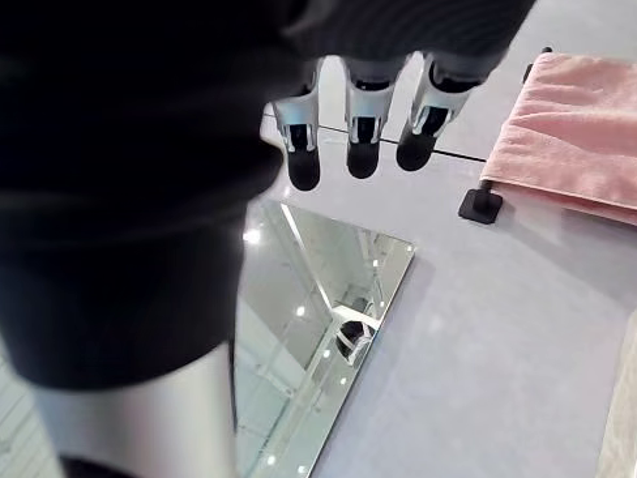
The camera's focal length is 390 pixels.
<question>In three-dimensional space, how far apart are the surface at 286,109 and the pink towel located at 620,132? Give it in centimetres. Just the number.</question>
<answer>66.6</answer>
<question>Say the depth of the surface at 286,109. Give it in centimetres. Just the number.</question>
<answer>14.9</answer>
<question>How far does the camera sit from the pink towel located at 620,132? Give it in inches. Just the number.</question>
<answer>24.0</answer>
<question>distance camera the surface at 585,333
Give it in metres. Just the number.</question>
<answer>0.513</answer>
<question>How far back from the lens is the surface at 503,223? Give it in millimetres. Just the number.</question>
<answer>647</answer>
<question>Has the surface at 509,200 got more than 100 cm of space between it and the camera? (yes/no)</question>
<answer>No</answer>
